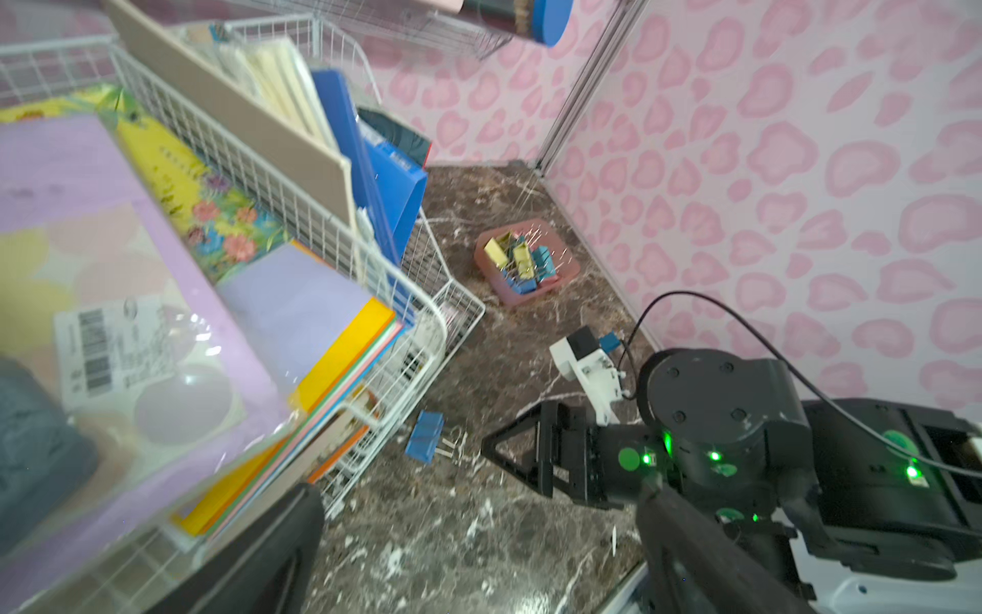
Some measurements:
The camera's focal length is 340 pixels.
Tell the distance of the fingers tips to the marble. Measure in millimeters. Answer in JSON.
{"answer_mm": 337}
